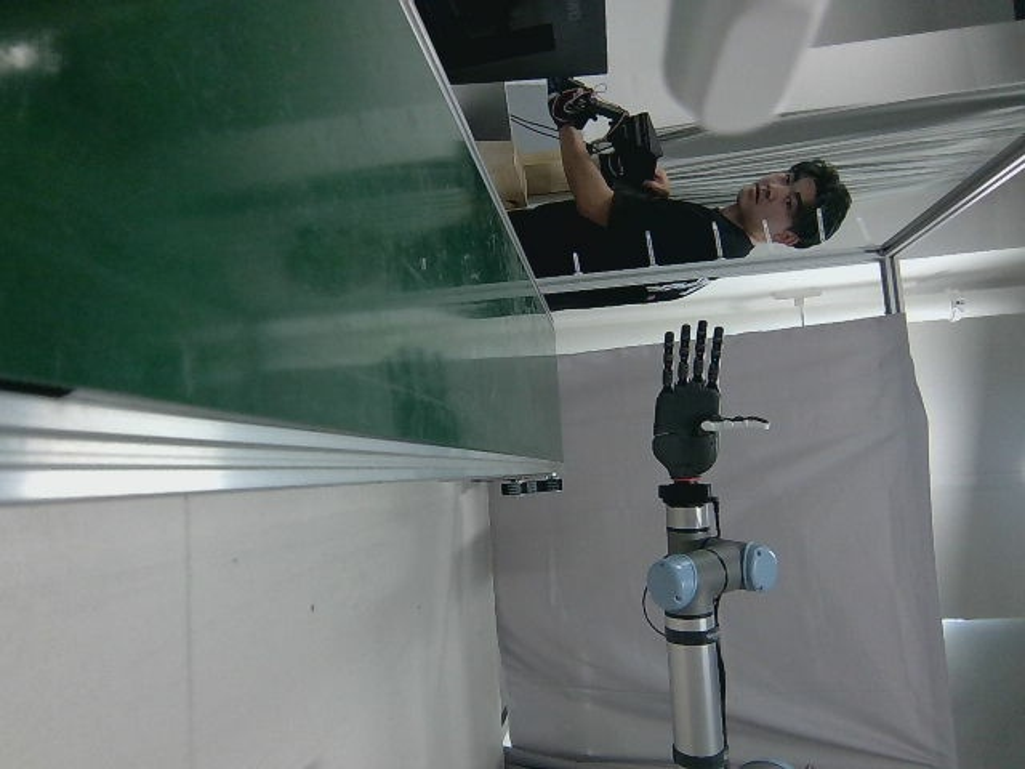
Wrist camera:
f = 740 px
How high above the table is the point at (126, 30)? Its height is 0 mm.
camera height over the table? The camera is at 101 mm.
